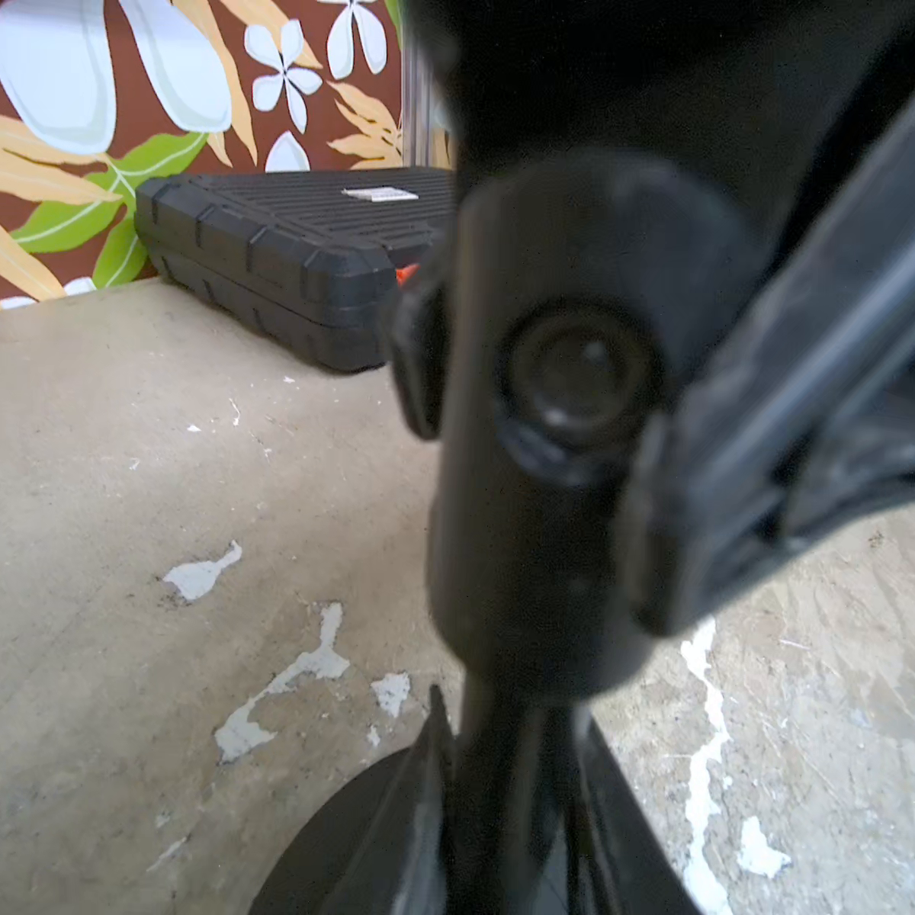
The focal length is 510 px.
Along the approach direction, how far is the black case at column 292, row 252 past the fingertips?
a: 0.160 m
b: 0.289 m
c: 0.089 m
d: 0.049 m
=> b
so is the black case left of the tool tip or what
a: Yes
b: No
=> a
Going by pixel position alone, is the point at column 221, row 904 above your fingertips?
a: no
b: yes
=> a
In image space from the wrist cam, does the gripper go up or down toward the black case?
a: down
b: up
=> b
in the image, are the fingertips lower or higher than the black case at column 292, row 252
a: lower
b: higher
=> a
